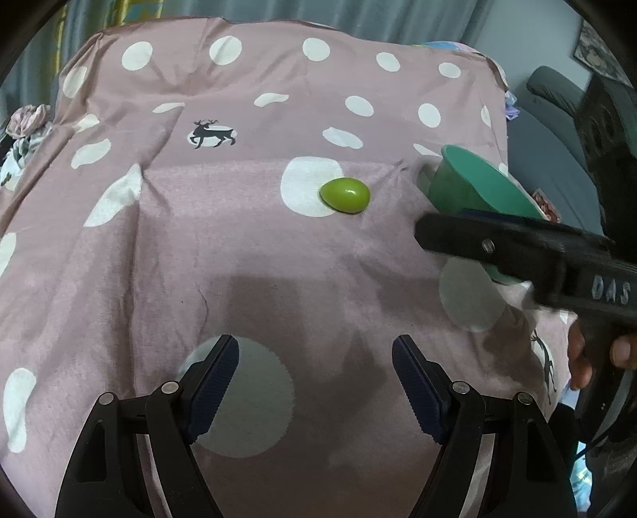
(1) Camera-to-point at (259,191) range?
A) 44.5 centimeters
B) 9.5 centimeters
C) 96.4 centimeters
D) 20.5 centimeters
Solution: D)
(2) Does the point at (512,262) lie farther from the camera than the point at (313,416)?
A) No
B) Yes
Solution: A)
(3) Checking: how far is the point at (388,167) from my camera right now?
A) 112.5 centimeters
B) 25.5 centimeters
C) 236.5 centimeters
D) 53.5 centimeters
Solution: B)
